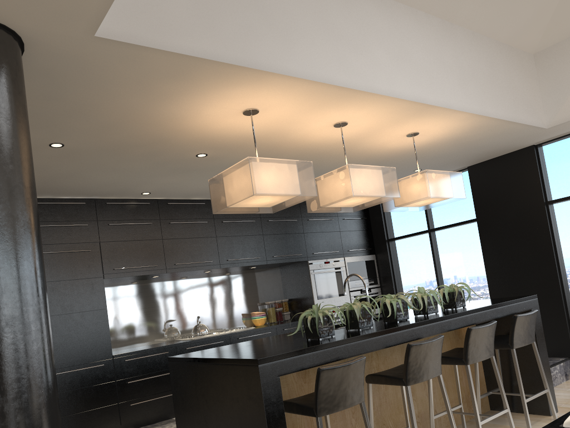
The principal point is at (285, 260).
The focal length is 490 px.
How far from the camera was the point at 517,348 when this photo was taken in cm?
410

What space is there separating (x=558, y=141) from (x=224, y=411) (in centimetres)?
502

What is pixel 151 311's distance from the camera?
623 cm

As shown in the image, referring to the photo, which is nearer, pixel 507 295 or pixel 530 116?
pixel 530 116

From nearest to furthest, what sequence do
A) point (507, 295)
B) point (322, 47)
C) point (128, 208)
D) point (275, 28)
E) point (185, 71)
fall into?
point (185, 71) → point (275, 28) → point (322, 47) → point (128, 208) → point (507, 295)

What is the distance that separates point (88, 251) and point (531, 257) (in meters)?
5.11

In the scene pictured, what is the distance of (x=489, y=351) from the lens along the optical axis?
150 inches

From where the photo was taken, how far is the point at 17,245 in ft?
6.81

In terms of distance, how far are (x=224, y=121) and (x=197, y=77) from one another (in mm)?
752

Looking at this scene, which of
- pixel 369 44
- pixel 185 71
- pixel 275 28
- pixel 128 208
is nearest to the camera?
pixel 185 71

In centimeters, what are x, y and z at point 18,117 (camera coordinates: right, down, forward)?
(-119, -64, 219)

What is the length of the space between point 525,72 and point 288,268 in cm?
393

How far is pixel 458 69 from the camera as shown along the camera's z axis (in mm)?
4297

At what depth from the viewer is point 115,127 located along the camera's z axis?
3.50 m

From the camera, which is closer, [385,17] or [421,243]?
[385,17]

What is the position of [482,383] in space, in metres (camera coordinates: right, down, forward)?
(1.93, 1.19, 4.79)

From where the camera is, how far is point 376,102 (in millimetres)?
3735

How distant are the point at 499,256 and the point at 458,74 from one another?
9.12ft

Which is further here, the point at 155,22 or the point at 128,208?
the point at 128,208

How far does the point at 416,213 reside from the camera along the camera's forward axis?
7.33m

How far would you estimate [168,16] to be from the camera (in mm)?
2616

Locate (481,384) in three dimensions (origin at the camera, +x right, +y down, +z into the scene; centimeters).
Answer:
(191, 119, 477)

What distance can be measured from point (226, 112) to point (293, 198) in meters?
0.78
